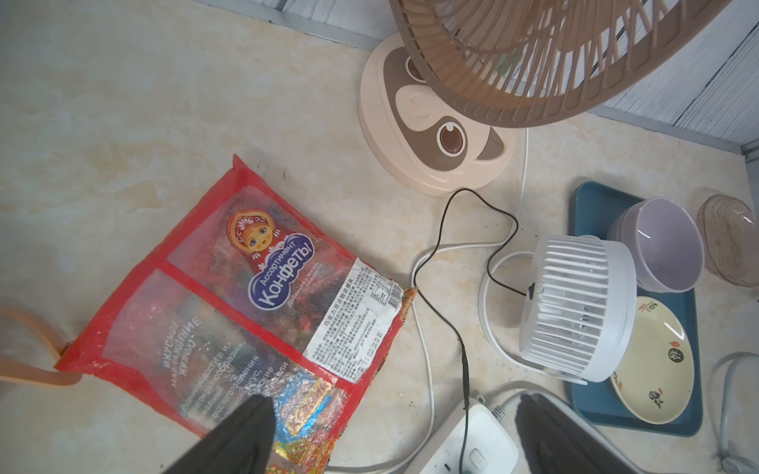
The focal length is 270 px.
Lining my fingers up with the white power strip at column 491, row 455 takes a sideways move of 0.107 meters to the right.
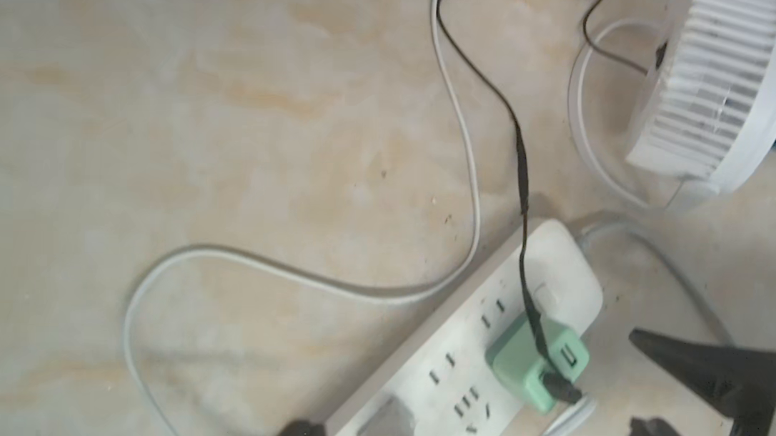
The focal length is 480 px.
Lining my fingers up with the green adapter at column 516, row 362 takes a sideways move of 0.033 meters to the right.
